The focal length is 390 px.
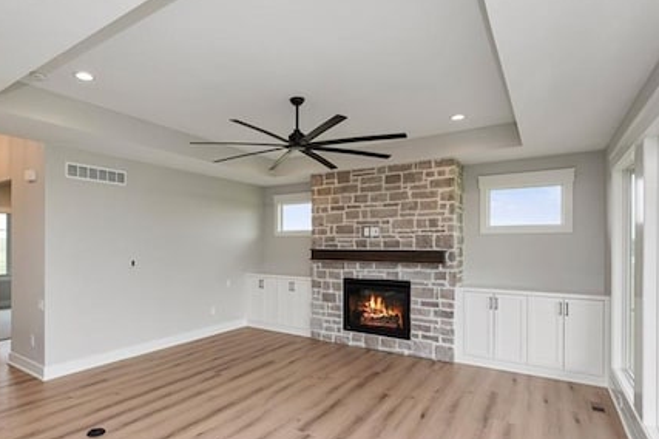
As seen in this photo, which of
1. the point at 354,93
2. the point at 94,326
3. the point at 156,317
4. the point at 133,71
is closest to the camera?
the point at 133,71

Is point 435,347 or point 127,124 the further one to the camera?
point 435,347

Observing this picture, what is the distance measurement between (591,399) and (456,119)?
3.20 metres

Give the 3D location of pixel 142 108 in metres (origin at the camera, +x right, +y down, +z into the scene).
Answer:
(-1.97, -1.14, 3.97)

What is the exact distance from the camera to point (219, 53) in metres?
2.85

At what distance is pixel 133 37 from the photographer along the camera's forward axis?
2.59 meters

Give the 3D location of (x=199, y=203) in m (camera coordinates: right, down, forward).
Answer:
(-2.15, -0.25, 6.21)

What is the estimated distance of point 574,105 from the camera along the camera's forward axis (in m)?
3.64

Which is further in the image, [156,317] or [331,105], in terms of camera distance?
[156,317]

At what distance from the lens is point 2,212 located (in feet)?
18.5

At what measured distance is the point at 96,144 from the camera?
4.27m

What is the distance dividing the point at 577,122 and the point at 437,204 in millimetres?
1837

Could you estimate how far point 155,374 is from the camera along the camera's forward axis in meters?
4.26

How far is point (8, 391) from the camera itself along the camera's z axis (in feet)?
11.6

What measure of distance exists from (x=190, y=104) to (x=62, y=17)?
1.87 m

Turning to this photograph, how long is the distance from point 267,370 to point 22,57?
387cm

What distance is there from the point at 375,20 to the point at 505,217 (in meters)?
3.95

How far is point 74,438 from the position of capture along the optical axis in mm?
2753

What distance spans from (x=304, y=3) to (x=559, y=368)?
4.74 meters

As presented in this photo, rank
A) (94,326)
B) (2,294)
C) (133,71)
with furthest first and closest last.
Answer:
(2,294), (94,326), (133,71)

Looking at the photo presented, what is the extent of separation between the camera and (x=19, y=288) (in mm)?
4335

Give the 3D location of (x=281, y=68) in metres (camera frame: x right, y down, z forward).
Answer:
(-0.40, -1.16, 3.14)

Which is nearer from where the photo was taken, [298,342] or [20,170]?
[20,170]
